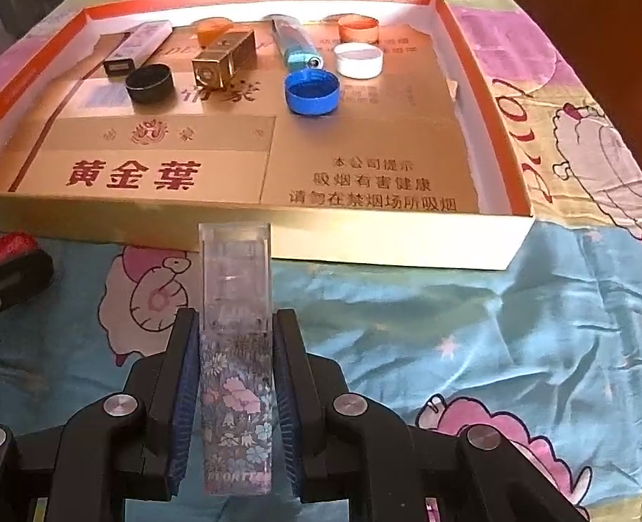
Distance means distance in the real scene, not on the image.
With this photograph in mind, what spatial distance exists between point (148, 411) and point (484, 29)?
1.185ft

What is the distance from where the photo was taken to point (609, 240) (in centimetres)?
18.4

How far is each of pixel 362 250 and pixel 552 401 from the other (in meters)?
0.097

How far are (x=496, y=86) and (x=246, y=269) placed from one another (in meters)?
0.226

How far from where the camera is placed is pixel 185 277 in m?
0.172

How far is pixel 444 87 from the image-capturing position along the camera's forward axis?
0.242 metres

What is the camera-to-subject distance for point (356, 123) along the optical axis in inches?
8.75

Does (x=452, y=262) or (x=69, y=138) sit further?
(x=69, y=138)

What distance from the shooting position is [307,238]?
16.3cm

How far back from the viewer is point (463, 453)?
7.1cm

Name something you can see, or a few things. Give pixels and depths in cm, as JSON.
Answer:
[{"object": "flowery case", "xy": [236, 359], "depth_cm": 11.1}]

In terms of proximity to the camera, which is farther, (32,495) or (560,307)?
(560,307)

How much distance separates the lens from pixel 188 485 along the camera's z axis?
126 millimetres

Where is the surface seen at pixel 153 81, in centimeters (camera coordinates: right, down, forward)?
(-9.9, -10.8, 23.2)

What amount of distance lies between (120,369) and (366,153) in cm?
15.0

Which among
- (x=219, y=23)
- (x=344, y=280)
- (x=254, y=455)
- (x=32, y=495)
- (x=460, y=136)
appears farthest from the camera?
(x=219, y=23)

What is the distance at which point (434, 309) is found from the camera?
0.537ft

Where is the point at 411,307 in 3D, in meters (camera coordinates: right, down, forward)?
(0.035, 0.018, 0.164)
